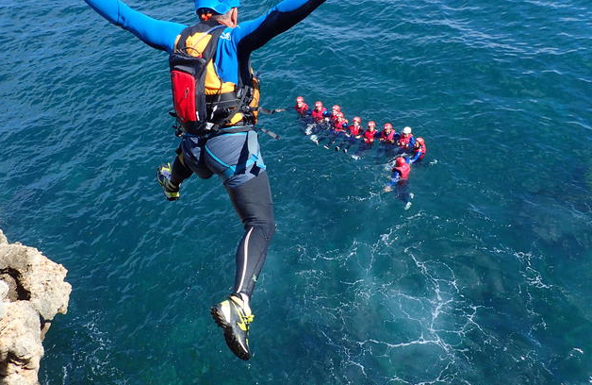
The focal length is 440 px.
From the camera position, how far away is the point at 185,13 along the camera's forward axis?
32470mm

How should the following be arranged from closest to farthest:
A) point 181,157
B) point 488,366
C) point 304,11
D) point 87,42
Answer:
1. point 304,11
2. point 181,157
3. point 488,366
4. point 87,42

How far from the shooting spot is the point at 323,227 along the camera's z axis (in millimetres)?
18543

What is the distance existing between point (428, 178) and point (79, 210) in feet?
53.3

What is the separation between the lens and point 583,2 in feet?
95.3

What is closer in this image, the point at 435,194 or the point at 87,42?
the point at 435,194

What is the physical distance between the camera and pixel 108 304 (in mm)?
16712

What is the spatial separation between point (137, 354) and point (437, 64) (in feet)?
71.1

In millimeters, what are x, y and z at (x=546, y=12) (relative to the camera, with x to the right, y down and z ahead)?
(15529, -11147, 28674)

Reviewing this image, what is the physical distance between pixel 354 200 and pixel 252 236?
14.2m

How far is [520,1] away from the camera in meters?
30.0

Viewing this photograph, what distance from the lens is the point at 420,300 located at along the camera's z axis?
15.8 metres

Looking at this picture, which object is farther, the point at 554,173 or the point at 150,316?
the point at 554,173

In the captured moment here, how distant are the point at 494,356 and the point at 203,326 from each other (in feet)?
31.8

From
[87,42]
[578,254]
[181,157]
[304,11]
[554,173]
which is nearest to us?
[304,11]

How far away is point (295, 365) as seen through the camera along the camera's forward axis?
47.0 ft

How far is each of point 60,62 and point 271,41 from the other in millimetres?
15004

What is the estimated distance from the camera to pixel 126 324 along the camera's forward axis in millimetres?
16008

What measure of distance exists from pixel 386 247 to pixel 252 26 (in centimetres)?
1378

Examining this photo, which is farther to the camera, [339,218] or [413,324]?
[339,218]

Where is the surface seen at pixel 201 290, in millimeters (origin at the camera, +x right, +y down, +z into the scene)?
(-3647, 3755, 16817)

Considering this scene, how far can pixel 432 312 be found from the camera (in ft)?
50.6

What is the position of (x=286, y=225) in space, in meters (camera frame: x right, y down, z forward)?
(-0.43, 1.39, 18.78)
